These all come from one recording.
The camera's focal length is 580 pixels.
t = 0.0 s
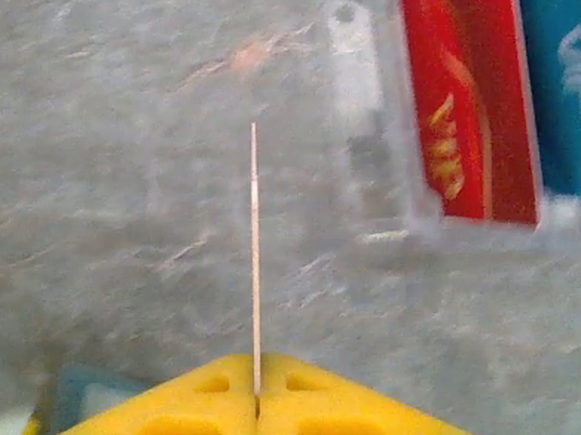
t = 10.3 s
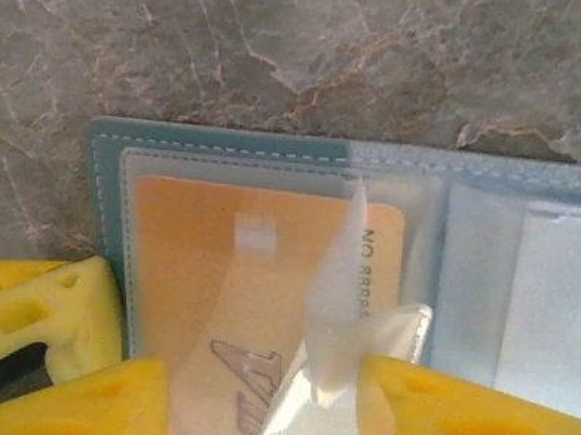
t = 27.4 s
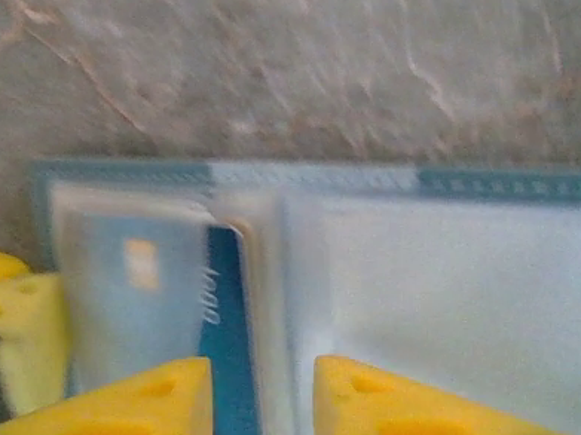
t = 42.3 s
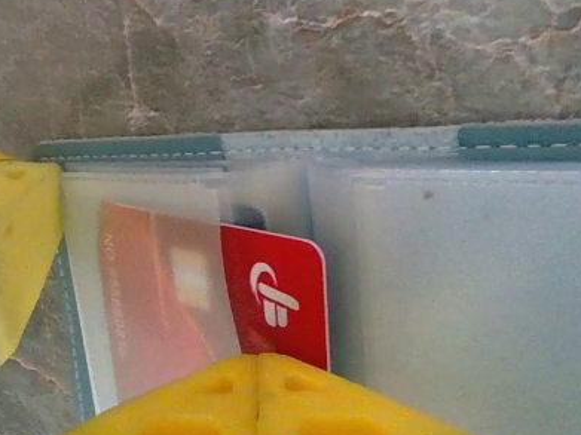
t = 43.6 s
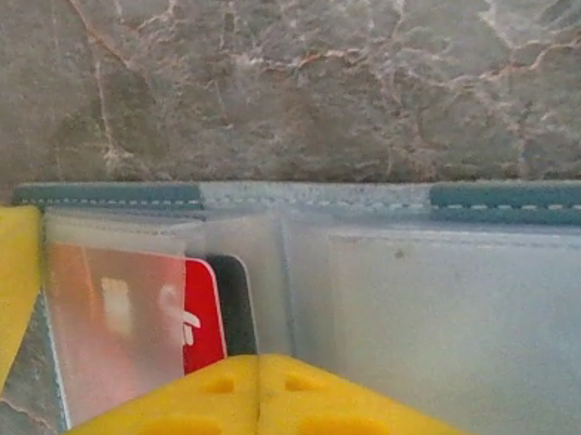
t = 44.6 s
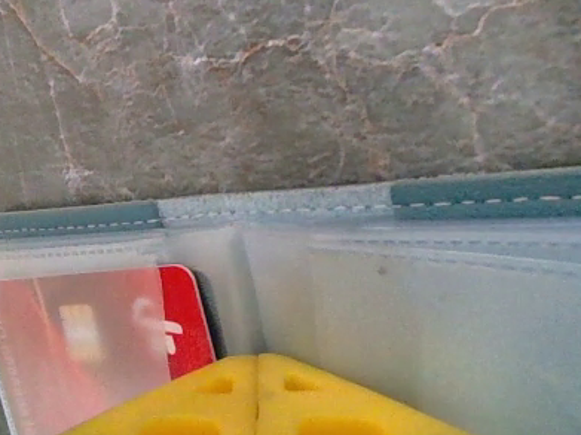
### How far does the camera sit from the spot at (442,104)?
2.9 inches.

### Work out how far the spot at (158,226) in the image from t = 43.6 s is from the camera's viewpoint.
4.1 inches.

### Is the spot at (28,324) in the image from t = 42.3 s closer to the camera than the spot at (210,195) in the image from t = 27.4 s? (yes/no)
No.

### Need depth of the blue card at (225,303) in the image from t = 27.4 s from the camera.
4.7 inches.

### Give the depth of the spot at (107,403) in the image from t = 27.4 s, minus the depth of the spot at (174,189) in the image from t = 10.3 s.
-1.9 inches.

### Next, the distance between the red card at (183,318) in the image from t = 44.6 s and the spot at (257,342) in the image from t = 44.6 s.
0.5 inches.

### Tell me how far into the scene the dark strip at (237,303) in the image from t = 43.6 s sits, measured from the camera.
3.9 inches.

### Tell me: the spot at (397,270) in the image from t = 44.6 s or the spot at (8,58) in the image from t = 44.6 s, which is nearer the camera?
The spot at (397,270) in the image from t = 44.6 s.

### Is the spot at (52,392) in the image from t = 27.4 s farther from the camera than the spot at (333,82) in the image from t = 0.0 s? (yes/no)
No.

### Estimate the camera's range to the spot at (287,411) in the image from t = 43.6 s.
2.9 inches.

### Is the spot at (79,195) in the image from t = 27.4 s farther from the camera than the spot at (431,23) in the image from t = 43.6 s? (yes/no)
Yes.

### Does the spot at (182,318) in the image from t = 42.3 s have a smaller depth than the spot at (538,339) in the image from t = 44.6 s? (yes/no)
No.

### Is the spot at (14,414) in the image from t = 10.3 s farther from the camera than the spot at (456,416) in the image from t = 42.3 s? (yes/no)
No.

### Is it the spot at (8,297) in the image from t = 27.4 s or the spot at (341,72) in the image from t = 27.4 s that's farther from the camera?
The spot at (8,297) in the image from t = 27.4 s.

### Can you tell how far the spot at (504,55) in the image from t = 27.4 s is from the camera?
3.6 inches.

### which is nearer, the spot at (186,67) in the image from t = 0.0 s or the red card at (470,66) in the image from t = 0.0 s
The red card at (470,66) in the image from t = 0.0 s.

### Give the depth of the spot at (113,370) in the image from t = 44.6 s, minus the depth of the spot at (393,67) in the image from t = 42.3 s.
1.0 inches.

